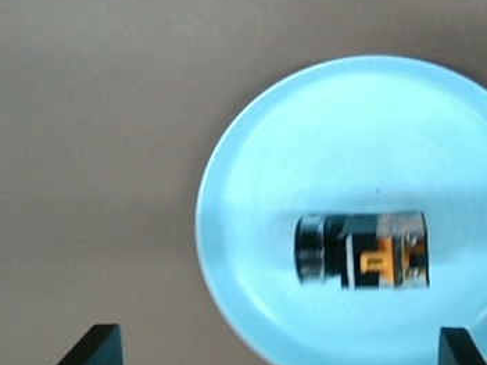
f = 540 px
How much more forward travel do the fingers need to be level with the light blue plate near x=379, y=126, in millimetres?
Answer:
117 mm
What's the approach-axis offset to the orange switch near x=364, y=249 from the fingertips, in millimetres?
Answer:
98 mm
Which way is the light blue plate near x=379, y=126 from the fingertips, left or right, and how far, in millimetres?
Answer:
44 mm to the right
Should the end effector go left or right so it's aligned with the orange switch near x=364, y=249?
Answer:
Right
